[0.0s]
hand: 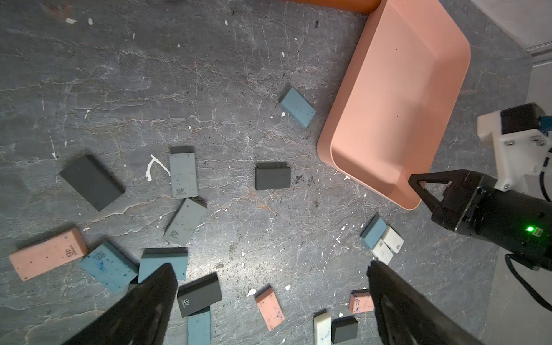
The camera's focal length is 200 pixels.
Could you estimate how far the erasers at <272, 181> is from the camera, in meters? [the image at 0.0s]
Around 0.240 meters

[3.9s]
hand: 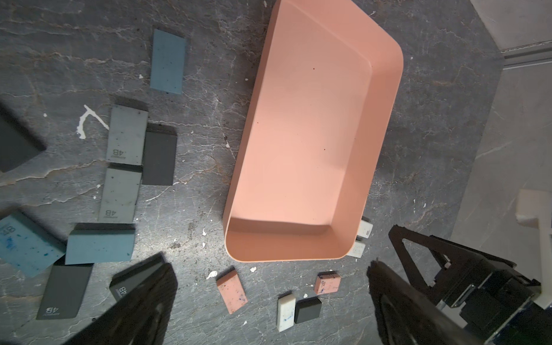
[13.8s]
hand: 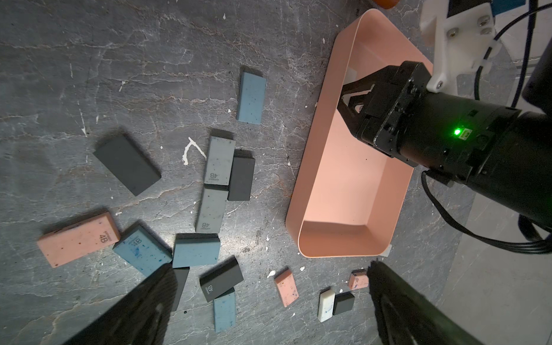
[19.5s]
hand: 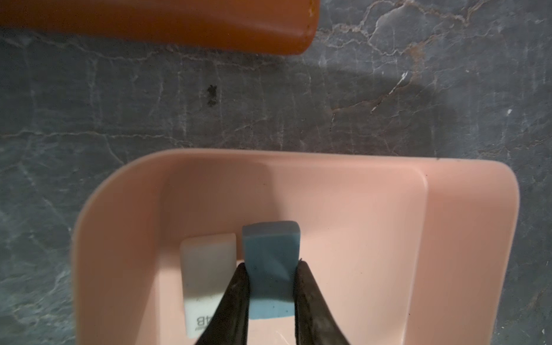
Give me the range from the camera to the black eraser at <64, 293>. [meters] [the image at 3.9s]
Around 0.162 meters

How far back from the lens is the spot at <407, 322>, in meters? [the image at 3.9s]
Around 0.073 meters

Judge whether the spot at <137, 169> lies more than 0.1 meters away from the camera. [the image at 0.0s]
Yes

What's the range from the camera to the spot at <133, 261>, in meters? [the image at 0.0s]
Around 0.204 meters

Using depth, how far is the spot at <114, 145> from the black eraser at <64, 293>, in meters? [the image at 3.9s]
Around 0.121 meters

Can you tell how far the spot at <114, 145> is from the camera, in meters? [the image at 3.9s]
Around 0.157 meters

